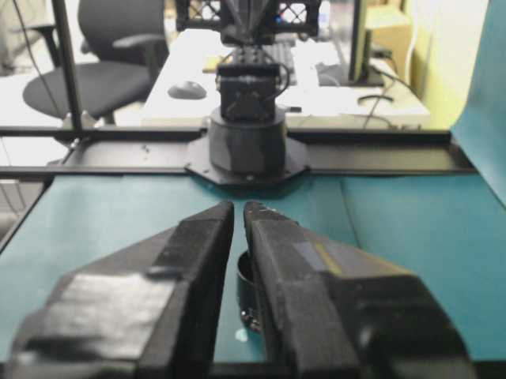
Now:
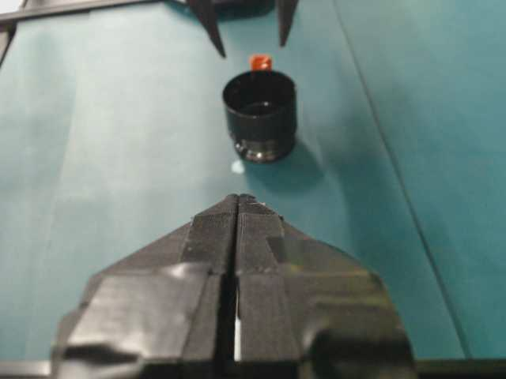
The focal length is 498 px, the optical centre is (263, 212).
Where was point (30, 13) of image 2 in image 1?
[69, 169]
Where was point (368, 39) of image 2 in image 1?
[374, 231]
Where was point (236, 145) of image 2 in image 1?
[242, 313]
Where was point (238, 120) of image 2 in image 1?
[247, 287]
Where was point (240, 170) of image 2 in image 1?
[243, 339]
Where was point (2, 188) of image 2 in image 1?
[6, 323]
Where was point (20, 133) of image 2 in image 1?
[36, 273]
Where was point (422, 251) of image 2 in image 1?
out of view
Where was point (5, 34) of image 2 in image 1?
[41, 184]
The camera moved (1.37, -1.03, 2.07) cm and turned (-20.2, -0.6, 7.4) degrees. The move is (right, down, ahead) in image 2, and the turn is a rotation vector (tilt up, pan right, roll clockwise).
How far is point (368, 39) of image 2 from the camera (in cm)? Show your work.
In image 1: (374, 231)
Lens distortion: small
Without the rotation = (374, 231) rotated by (20.2, 0.6, -7.4) degrees = (376, 34)
Shift in x = 376 - 368 = 8 px, too small to triangulate
Estimated depth ≈ 65.2 cm
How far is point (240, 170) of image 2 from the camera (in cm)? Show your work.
In image 1: (243, 339)
Lens distortion: small
Without the rotation = (243, 339) rotated by (20.2, 0.6, -7.4) degrees = (254, 162)
Shift in x = 254 - 240 = 14 px
Pixels from centre = 254 - 263 = -9 px
Depth = (focal length * move right - pixels from centre * move ahead) / shift = (498 * 1.37 - (-9) * 2.07) / 14 = (682.26 - (-18.63)) / 14 = 700.89 / 14 = 50.1 cm
